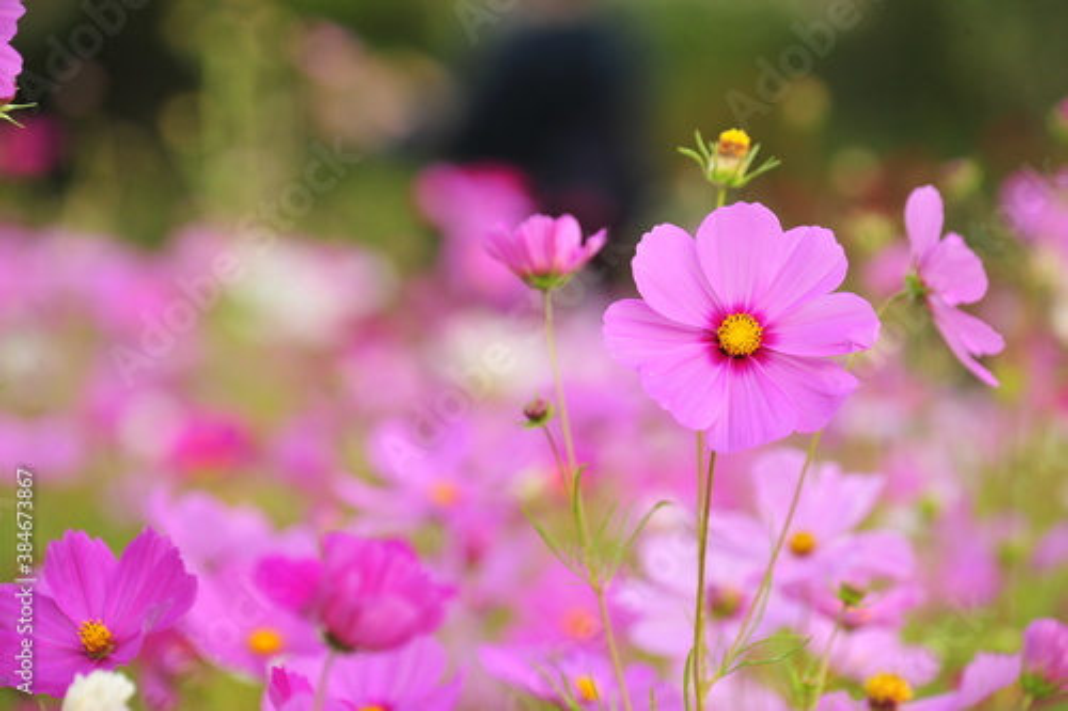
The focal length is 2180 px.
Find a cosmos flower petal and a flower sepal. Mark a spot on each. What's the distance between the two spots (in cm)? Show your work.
Cosmos flower petal: pixel (148, 586), depth ≈ 55.6 cm
Flower sepal: pixel (729, 159), depth ≈ 57.8 cm
Offset in the image plane ≈ 18.6 cm
Depth offset = 57.8 - 55.6 = 2.2 cm
Distance = √(offset in the image plane² + depth offset²) = √(18.6² + 2.2²) = 18.7 cm
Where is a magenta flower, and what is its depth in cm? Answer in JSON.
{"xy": [742, 325], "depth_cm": 56.0}
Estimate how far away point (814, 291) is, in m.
0.561
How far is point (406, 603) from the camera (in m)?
0.572
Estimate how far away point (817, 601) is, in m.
0.683
